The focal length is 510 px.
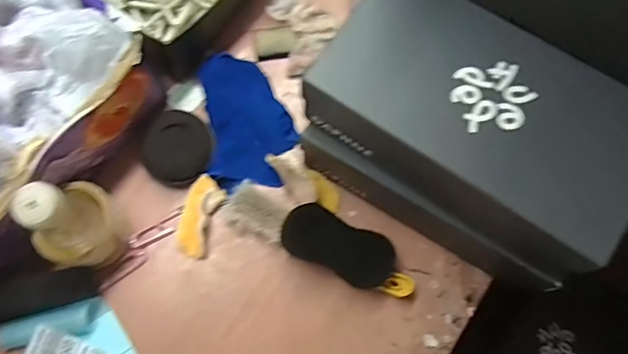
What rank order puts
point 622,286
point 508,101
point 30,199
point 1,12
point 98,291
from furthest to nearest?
1. point 622,286
2. point 98,291
3. point 1,12
4. point 508,101
5. point 30,199

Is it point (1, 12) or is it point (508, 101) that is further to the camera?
point (1, 12)

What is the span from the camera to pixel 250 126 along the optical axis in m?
0.642

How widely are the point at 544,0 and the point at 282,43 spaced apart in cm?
32.8

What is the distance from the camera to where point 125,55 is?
0.524 meters

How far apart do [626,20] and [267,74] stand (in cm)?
39.3

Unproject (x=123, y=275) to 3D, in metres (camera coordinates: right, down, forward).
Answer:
(-0.227, 0.117, 0.588)

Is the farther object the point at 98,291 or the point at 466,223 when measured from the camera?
the point at 98,291

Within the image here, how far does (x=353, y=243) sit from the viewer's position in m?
0.569

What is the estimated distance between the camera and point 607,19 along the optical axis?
437 millimetres

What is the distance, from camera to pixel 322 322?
23.05 inches

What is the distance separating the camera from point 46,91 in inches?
20.94

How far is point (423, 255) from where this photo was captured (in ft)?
2.029

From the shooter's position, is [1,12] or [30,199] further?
[1,12]

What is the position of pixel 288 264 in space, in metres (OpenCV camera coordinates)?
(-0.032, 0.103, 0.602)

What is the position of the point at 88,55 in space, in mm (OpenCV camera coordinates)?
(-238, -128, 521)

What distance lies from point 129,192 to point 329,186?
0.810ft

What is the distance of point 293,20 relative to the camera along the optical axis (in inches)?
27.20

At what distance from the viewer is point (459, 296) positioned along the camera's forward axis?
61.0 centimetres

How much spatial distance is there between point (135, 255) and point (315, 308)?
0.731 ft

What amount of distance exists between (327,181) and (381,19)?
20.9 cm

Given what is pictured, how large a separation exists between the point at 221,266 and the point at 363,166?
206 millimetres

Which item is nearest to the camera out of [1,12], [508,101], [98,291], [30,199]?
[30,199]
